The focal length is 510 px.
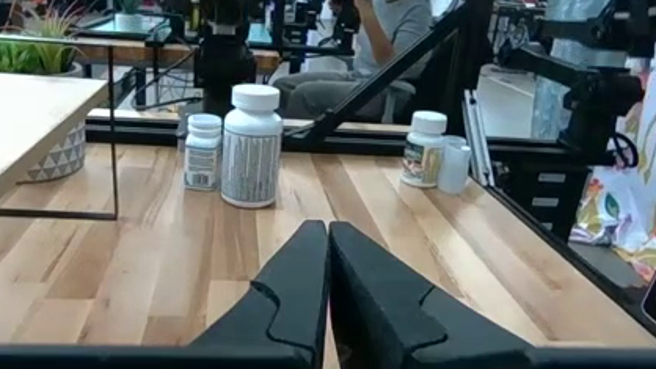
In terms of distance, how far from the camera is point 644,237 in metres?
2.503

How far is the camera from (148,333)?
371 mm

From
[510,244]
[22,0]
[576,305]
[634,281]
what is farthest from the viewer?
[22,0]

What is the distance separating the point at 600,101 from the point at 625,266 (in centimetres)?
195.2

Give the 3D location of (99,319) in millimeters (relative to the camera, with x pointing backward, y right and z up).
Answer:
(-375, -173, -102)

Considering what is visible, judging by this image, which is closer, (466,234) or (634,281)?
(466,234)

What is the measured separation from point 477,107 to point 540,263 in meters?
0.307

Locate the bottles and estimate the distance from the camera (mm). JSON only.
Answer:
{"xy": [251, 146], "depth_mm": 561}

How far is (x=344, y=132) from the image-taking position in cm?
82.3

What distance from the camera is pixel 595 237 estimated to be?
2642 mm

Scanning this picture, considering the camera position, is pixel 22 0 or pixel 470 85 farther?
pixel 22 0

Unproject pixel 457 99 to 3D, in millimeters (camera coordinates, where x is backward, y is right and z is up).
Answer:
(-790, 196, 131)

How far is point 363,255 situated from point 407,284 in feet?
0.042

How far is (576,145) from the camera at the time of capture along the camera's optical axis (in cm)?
87.7

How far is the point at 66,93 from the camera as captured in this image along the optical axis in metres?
0.400

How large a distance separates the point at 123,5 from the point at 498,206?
1791 mm

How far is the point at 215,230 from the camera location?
20.78 inches

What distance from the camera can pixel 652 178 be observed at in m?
2.488
